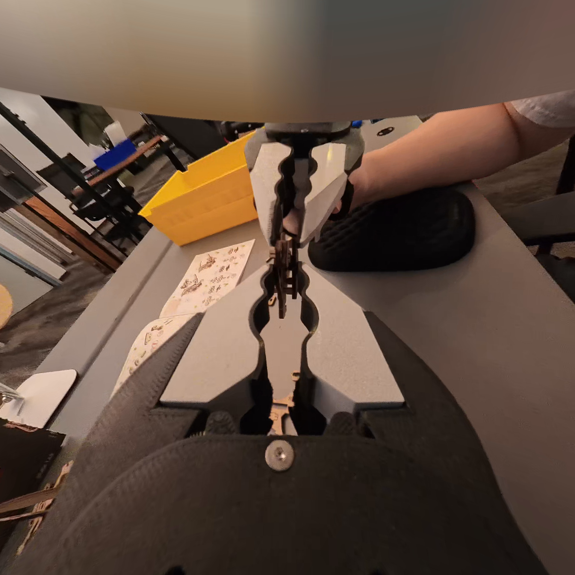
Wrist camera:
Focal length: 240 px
Prompt: the camera and the spot at (397, 373) less than 5.4 inches apart?
Response: yes

Prompt: What's the z-distance of the spot at (517, 521) from the camera?
Response: about 5.0 inches

Prompt: Measured from the camera, is the spot at (539, 531) farther than the spot at (433, 243)?
Response: no

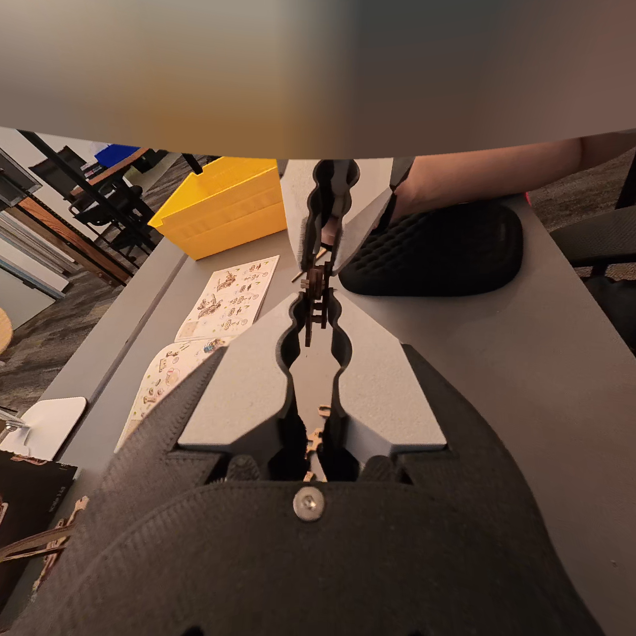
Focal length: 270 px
Prompt: the camera and the spot at (313, 184) less than 4 inches apart?
Response: no

Prompt: What's the z-distance of the spot at (580, 535) from the camera?
Response: about 5.5 inches

Prompt: Measured from the camera, is the spot at (585, 229) farther than the spot at (194, 197)?
Response: no

